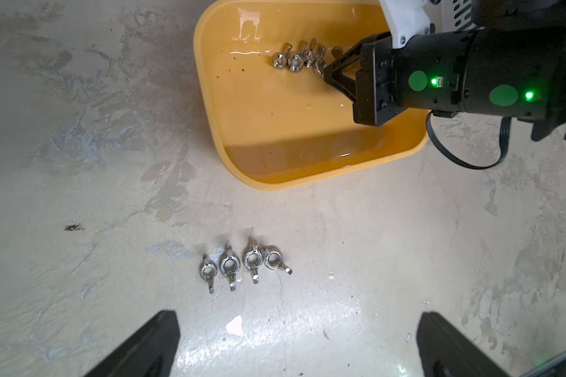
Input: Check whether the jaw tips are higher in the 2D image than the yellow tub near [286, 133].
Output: No.
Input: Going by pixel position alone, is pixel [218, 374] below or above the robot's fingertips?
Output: Pixel [218, 374] appears below the robot's fingertips in the frame.
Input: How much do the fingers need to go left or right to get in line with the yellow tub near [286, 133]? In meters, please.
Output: Roughly 0.018 m left.
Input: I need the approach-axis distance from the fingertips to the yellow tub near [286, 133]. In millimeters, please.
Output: 219 mm ahead.
